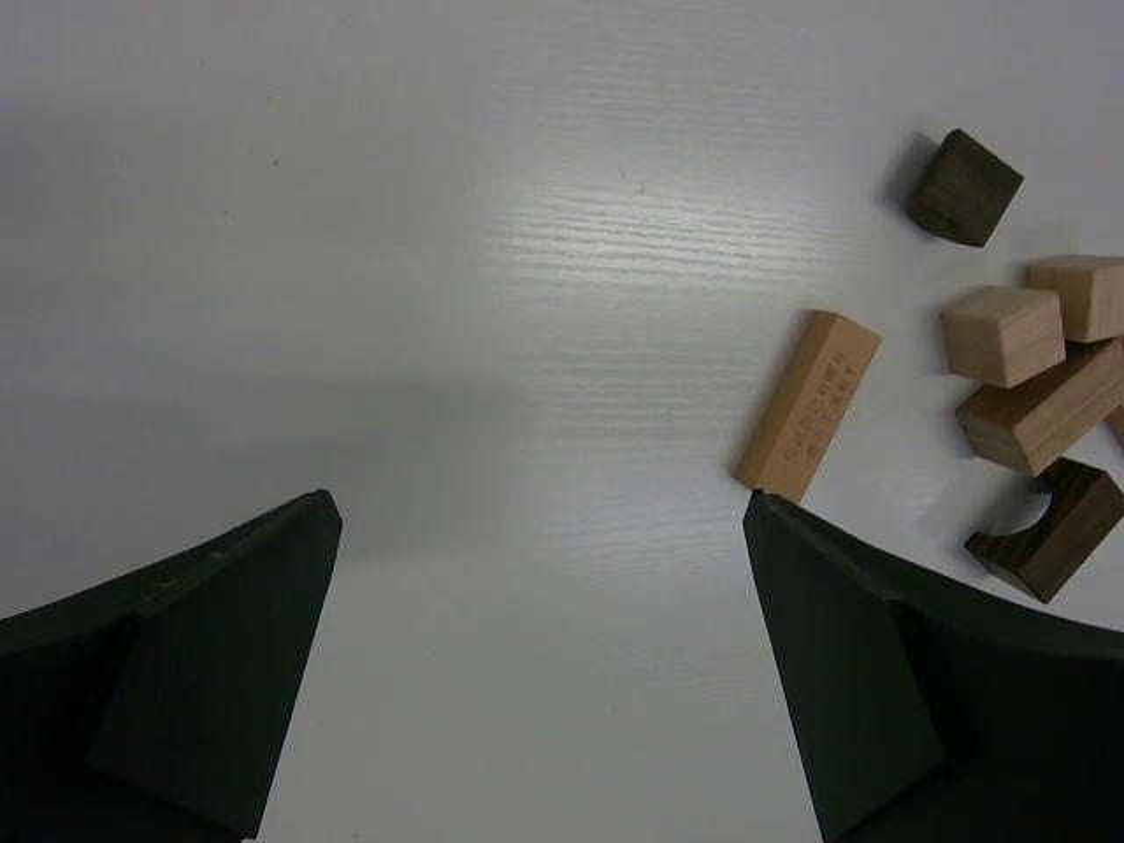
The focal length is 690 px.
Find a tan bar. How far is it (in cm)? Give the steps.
Position in the image: (808, 403)
Edge pixels: (772, 390), (840, 424)
Apparent size = √((840 − 772)² + (424 − 390)²) = 76 px
Actual size ≈ 2.9 cm
Distance from the camera = focal length × actual size / apparent size = 690 × 2.9 / 76 = 26.3 cm
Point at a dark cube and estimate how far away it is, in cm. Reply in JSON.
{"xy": [963, 185], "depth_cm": 25.2}
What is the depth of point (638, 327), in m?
0.25
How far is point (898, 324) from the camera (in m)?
0.28
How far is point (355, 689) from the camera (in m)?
0.26
